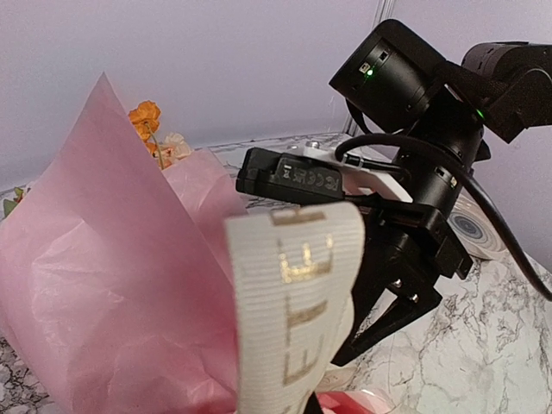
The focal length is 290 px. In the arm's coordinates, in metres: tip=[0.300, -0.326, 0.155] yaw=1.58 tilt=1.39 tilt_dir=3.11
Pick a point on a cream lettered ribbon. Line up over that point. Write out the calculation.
Cream lettered ribbon: pixel (296, 258)
Going straight down, the gripper lands: below the image
Error right in the image ~ -0.011 m
Error up in the image ~ -0.015 m, after correcting for the viewing angle (in raw pixels, the point is above the landing spot)
Image right, in the arm's axes = (cos(yaw), sin(yaw)) = (cos(1.58), sin(1.58)) = (-0.009, 1.000)
Image up, in the arm's axes = (-sin(yaw), cos(yaw)) = (-1.000, -0.009)
Move = error right * image right + error up * image up = -0.011 * (-0.009, 1.000) + (-0.015) * (-1.000, -0.009) = (0.015, -0.011) m
Target = tip + move = (0.300, -0.326) + (0.015, -0.011) = (0.315, -0.337) m
Distance to move = sqrt(0.015**2 + (-0.011)**2) = 0.019 m
Lined up before the move (within 0.02 m)? 0.019 < 0.02, so yes
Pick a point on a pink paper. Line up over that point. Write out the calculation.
Pink paper: pixel (117, 295)
Going straight down, the gripper lands: below the image
Error right in the image ~ -0.094 m
Error up in the image ~ 0.055 m
Image right, in the arm's axes = (cos(yaw), sin(yaw)) = (cos(1.58), sin(1.58)) = (-0.009, 1.000)
Image up, in the arm's axes = (-sin(yaw), cos(yaw)) = (-1.000, -0.009)
Move = error right * image right + error up * image up = -0.094 * (-0.009, 1.000) + 0.055 * (-1.000, -0.009) = (-0.054, -0.094) m
Target = tip + move = (0.300, -0.326) + (-0.054, -0.094) = (0.246, -0.420) m
Distance to move = sqrt((-0.054)**2 + (-0.094)**2) = 0.108 m
Lined up before the move (within 0.02 m)? 0.108 >= 0.02, so no
